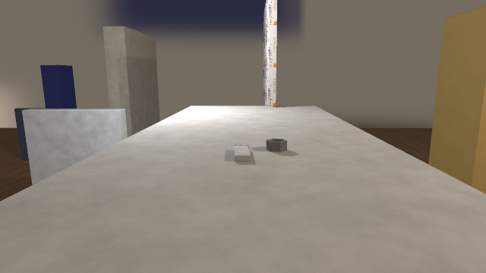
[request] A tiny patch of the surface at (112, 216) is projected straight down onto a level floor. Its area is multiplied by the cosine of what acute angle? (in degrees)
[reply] 0
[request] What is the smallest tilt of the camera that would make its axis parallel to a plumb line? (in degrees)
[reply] 79
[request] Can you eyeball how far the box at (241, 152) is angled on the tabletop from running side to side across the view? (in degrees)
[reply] 88
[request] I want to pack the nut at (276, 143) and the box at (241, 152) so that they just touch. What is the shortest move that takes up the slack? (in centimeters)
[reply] 4
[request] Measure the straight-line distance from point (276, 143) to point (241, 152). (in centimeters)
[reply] 9
